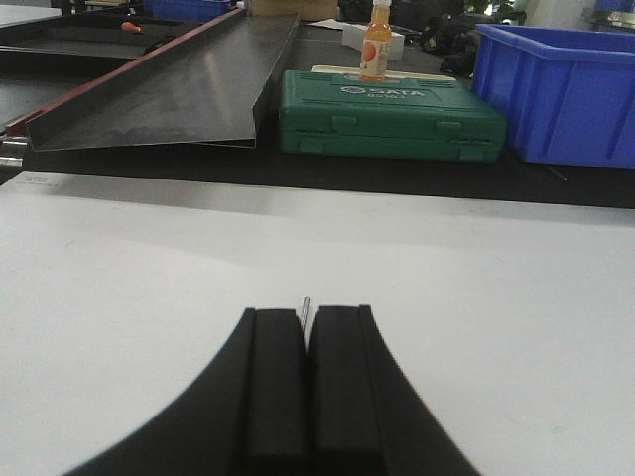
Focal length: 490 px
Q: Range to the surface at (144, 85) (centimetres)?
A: about 102.5 cm
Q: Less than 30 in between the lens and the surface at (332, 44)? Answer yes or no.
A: no
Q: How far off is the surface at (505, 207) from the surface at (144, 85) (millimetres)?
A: about 748 mm
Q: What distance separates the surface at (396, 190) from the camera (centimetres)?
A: about 73.2 cm
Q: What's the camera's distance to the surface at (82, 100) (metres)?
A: about 0.802 m
